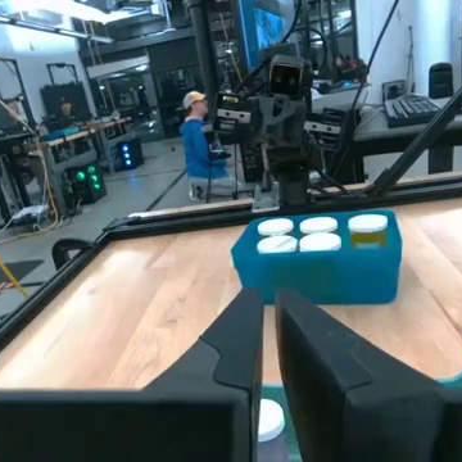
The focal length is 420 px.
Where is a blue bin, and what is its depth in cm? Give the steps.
Pixel: (347, 276)
Endpoints: (232, 257), (401, 257)
Apparent span = 401 - 232 = 169 px
Real span ~ 17.4 cm
Depth = focal length * real span / apparent span = 420 * 17.4 / 169 = 43.2 cm
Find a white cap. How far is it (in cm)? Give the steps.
Pixel: (321, 241)
Endpoints: (299, 241), (340, 241)
Apparent span = 340 - 299 = 41 px
Real span ~ 4.4 cm
Depth = focal length * real span / apparent span = 420 * 4.4 / 41 = 45.1 cm
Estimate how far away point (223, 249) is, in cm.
66.8
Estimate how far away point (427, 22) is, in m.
4.238
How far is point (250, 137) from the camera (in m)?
0.583
